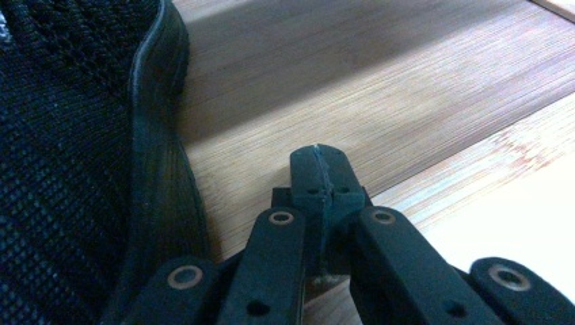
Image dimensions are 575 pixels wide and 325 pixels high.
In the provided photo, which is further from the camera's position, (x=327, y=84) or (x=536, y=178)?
(x=327, y=84)

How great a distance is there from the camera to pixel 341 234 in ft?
0.255

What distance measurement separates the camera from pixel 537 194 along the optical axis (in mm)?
107

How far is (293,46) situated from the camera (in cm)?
16.0

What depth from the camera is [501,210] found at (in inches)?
4.10

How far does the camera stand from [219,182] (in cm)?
11.8

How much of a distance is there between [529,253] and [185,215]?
0.112m

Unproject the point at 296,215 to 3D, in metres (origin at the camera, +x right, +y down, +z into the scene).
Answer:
(0.002, 0.013, 0.070)

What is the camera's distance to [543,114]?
0.121m

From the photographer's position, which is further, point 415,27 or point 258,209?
point 415,27

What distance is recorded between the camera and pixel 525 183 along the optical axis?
0.353ft

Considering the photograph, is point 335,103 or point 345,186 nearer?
point 345,186

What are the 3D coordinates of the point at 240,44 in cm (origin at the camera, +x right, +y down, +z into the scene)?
(-2.6, -6.7, 16.5)

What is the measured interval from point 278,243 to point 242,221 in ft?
0.161

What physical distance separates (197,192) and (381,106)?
0.088 m

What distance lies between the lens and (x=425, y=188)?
0.355 feet

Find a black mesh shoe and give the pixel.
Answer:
(73, 150)

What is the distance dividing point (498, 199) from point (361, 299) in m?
0.070
